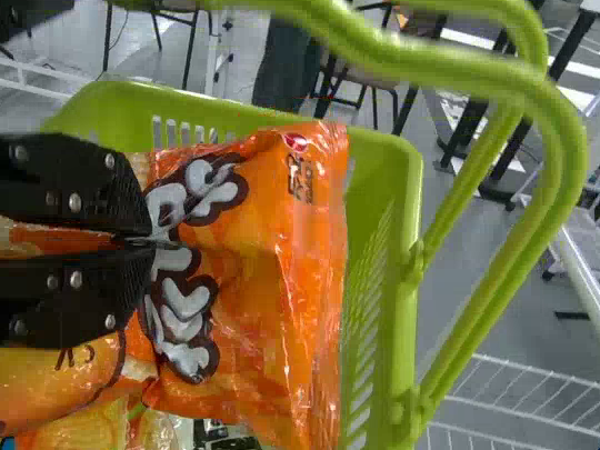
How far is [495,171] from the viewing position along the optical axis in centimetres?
243.6

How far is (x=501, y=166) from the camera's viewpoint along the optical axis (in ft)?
7.930

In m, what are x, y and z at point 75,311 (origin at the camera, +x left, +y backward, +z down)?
(0.068, -0.130, 0.026)

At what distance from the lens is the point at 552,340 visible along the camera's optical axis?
157.7 cm

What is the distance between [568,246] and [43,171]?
282 millimetres

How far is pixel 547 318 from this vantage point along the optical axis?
166.3cm

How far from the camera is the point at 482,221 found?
7.026 feet

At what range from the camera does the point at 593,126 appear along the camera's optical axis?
26.9cm

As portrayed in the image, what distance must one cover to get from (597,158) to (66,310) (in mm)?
302

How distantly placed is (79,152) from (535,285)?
199.9 cm

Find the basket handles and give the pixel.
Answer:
(573, 158)

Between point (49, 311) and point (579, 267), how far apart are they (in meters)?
0.269

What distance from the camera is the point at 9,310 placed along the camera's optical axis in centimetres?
11.2

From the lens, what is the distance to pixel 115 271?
0.142 m

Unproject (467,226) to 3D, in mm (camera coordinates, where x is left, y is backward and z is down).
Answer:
(-794, -2084, 6)
